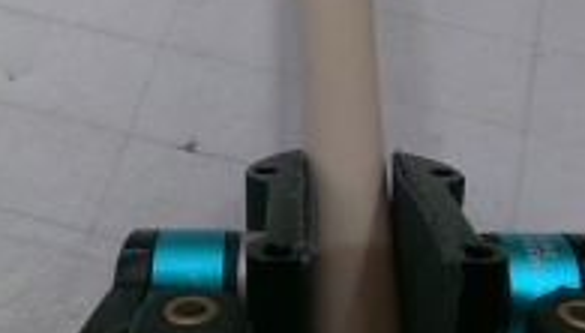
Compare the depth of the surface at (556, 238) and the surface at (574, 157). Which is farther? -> the surface at (574, 157)
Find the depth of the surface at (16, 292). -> 11.1 centimeters
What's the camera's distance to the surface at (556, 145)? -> 12.3 centimeters
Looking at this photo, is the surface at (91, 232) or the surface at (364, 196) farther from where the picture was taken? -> the surface at (91, 232)
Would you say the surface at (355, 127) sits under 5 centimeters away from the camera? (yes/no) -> no
